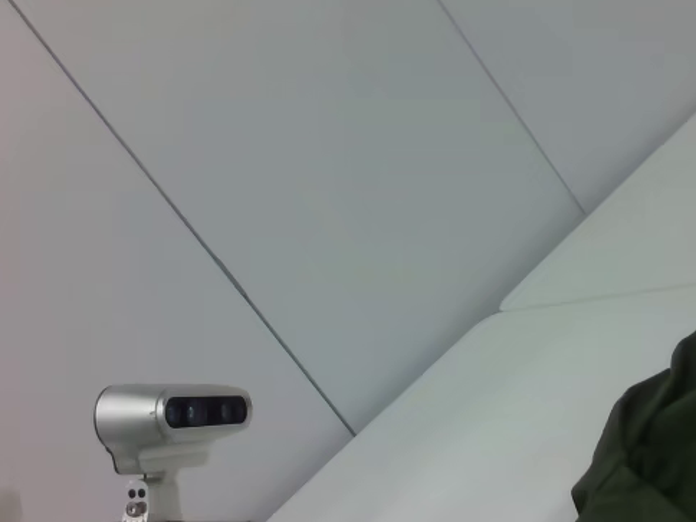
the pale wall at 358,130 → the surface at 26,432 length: 0.439 meters
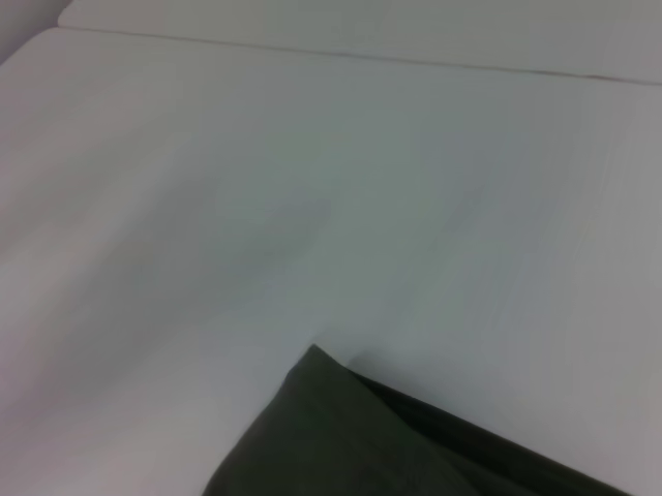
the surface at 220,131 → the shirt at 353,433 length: 0.254 meters
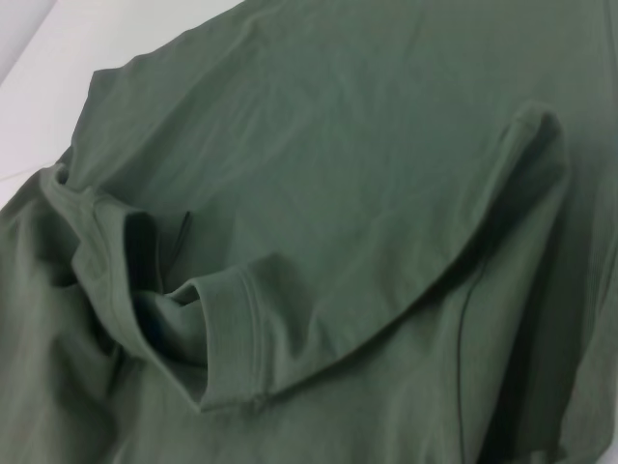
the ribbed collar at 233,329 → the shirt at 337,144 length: 0.130 meters
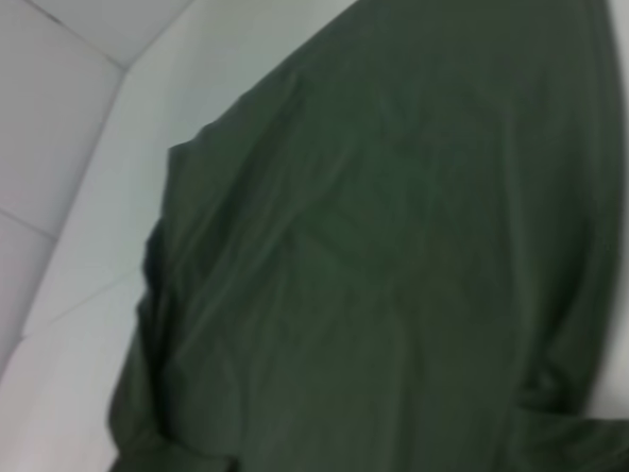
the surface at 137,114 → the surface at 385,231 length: 0.744 meters
